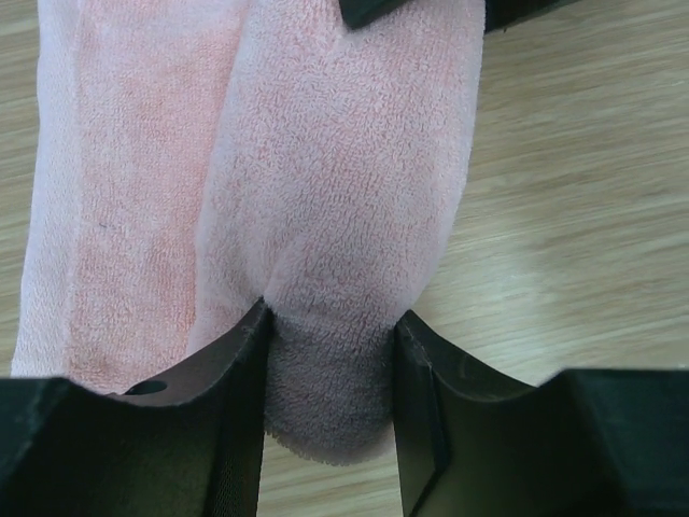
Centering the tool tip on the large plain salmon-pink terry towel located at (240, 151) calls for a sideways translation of 27 mm to the left.
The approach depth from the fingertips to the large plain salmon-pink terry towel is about 23 mm.
